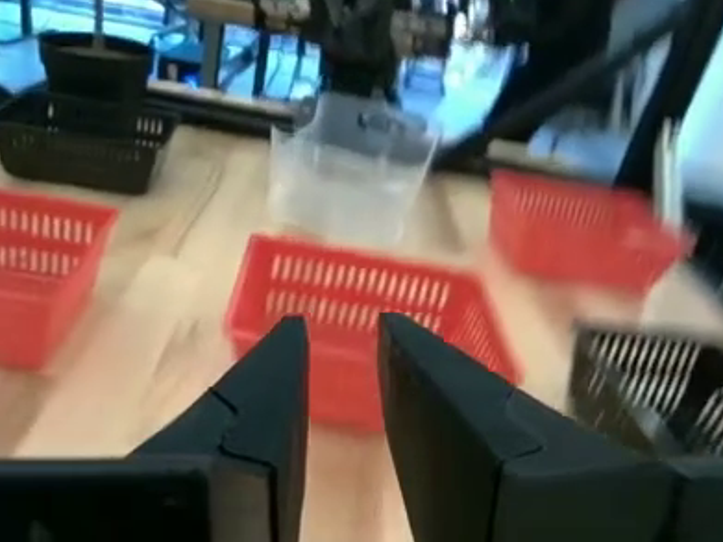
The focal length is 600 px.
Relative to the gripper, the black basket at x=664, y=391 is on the right.
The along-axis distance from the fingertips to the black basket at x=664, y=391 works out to 22.7 cm.
